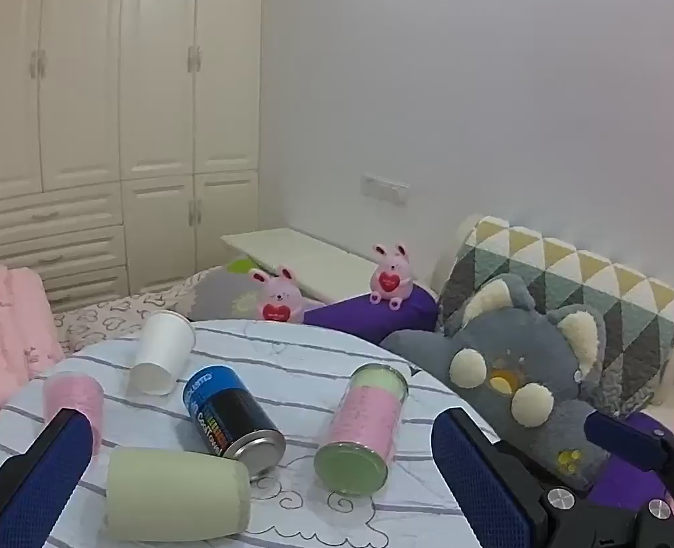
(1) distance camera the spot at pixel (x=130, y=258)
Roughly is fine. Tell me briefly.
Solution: Approximately 189 centimeters.
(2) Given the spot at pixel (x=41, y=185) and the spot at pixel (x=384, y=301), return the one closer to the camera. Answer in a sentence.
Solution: It looks like the spot at pixel (x=384, y=301) is nearer.
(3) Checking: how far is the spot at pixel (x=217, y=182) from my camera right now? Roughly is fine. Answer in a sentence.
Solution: The spot at pixel (x=217, y=182) sits about 209 centimeters away.
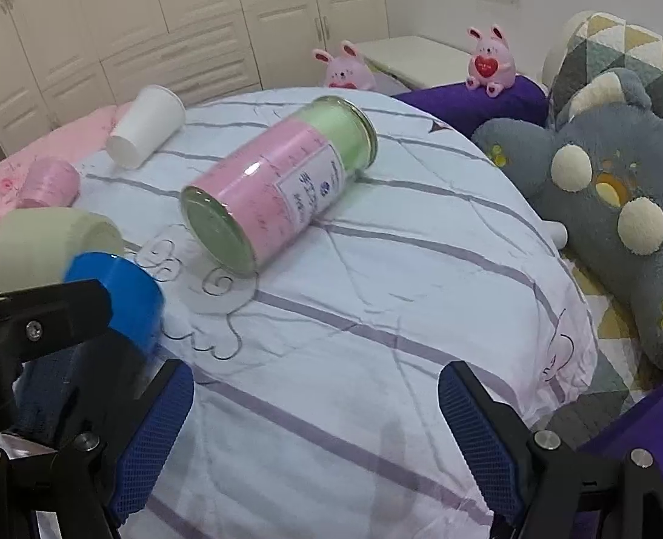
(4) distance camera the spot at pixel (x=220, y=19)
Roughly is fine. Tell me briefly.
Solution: Approximately 151 centimeters.
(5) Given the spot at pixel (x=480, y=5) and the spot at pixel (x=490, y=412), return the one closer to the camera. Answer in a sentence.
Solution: It looks like the spot at pixel (x=490, y=412) is nearer.
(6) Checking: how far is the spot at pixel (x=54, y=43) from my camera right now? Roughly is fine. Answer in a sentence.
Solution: The spot at pixel (x=54, y=43) sits about 124 centimeters away.
